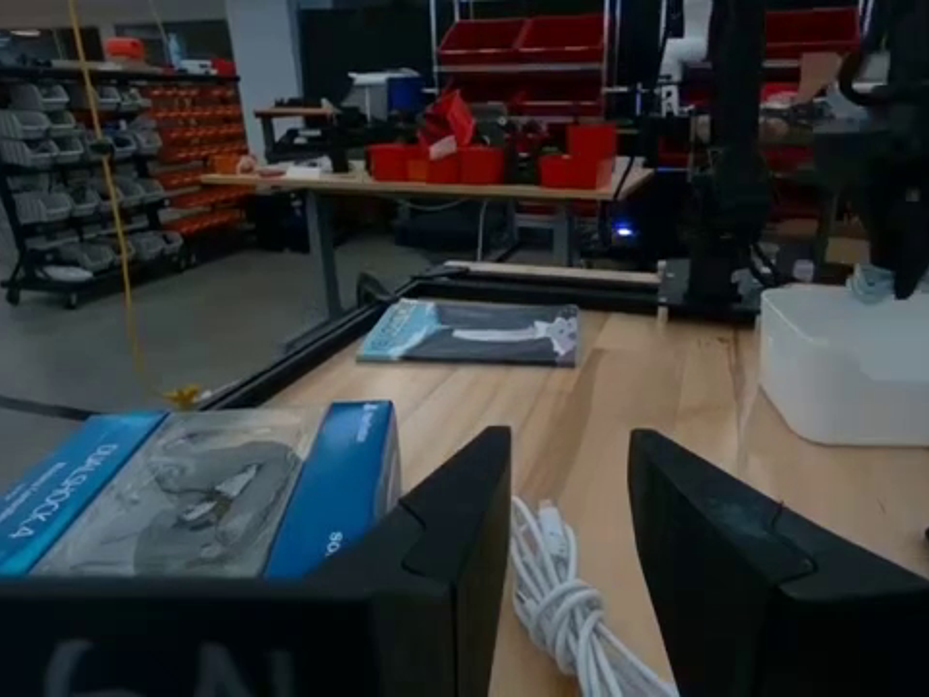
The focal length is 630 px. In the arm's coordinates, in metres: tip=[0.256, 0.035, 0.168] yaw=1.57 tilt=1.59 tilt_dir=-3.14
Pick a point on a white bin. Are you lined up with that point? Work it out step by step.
White bin: pixel (852, 403)
Where the gripper would land if it went straight down: below the image
Error right in the image ≈ 0.227 m
Error up in the image ≈ 0.316 m
Image right, in the arm's axes = (cos(yaw), sin(yaw)) = (cos(1.57), sin(1.57)) = (0.001, 1.000)
Image up, in the arm's axes = (-sin(yaw), cos(yaw)) = (-1.000, 0.001)
Move = error right * image right + error up * image up = 0.227 * (0.001, 1.000) + 0.316 * (-1.000, 0.001) = (-0.316, 0.227) m
Goal = tip + move = (0.256, 0.035) + (-0.316, 0.227) = (-0.060, 0.262) m
Distance to move = sqrt((-0.316)^2 + 0.227^2) = 0.389 m
Lined up (within 0.02 m)? 0.389 >= 0.02, so no
